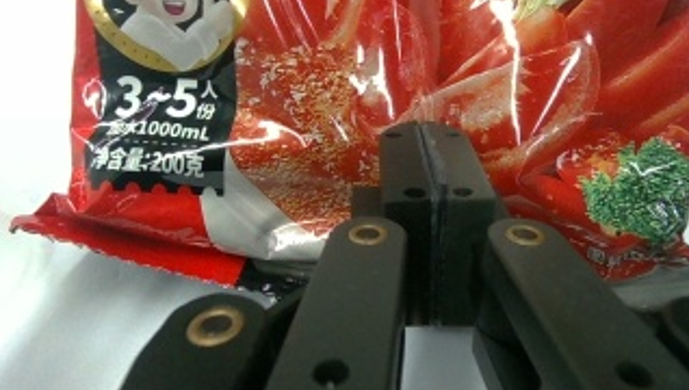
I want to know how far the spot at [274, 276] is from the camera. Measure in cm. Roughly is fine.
Approx. 10cm.
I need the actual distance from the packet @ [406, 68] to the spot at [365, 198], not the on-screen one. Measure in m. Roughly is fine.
Approx. 0.03m.
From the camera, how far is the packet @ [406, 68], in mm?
Approx. 94mm.
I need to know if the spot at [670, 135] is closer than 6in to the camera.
Yes.
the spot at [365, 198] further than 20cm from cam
No.
